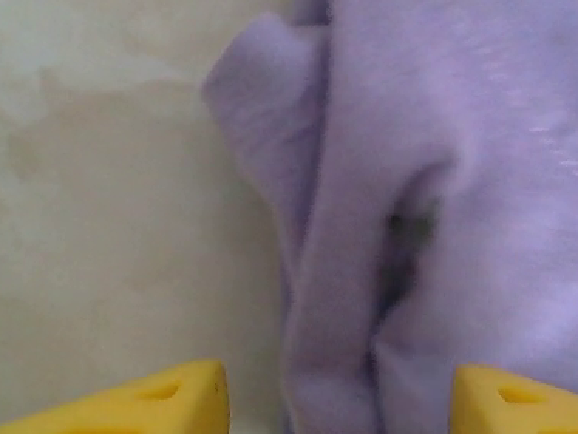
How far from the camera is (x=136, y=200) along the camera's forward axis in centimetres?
11.2

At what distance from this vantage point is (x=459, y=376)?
8.8 centimetres

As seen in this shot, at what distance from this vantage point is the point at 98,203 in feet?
0.362

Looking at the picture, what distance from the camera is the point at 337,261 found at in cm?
10.4

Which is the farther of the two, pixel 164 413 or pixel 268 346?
pixel 268 346

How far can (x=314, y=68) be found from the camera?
4.02 inches

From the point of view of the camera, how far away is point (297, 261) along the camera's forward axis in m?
0.106

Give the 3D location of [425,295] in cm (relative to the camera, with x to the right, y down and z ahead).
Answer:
(2.4, 1.4, 10.8)

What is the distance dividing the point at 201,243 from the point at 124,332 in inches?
0.81

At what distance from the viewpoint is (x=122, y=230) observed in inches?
4.40

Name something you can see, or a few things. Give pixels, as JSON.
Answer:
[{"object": "t-shirt", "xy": [499, 184]}]

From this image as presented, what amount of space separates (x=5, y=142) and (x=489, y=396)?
0.087 meters

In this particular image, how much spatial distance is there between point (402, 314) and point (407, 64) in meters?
0.044

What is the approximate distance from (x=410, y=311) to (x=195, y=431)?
0.147 feet

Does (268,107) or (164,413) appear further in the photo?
(268,107)

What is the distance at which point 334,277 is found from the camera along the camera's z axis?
0.104m

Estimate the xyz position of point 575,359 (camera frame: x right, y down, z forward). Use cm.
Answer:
(5.3, 2.6, 11.0)

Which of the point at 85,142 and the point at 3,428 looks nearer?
the point at 3,428
